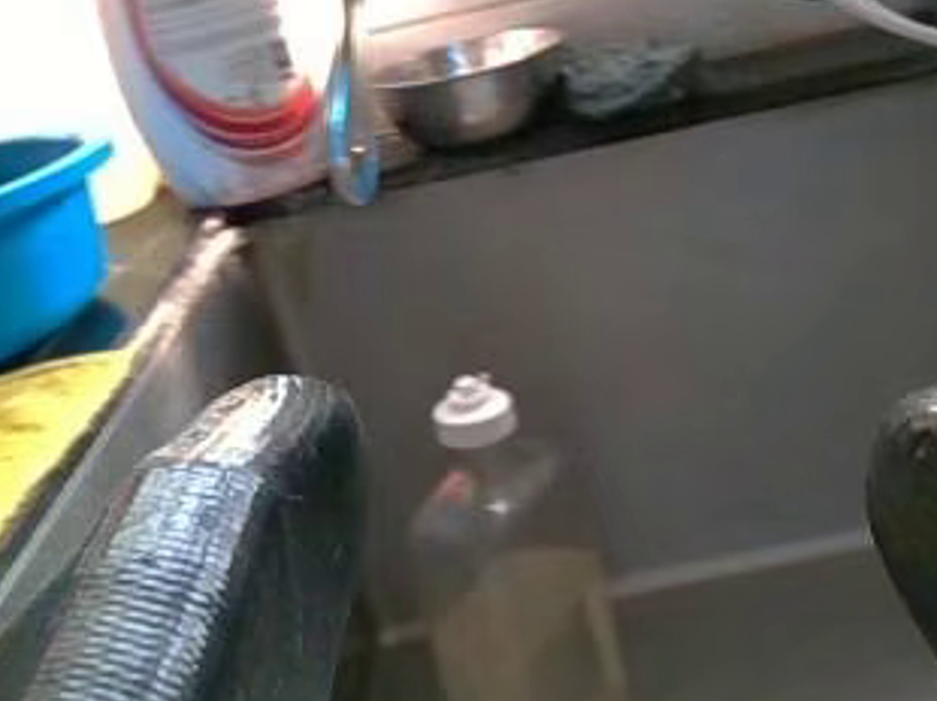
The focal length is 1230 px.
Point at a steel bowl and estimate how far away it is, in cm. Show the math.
Position in the image: (473, 92)
Opposite edges: (394, 116), (560, 61)
Span in pixels = sqrt((560 - 394)^2 + (116 - 61)^2) = 175 px
Actual span: about 7.3 cm
Depth = focal length * actual span / span in pixels = 1230 * 7.3 / 175 = 51.3 cm
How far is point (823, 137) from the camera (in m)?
0.509
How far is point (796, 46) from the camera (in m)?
0.508
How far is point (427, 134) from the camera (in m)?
0.510
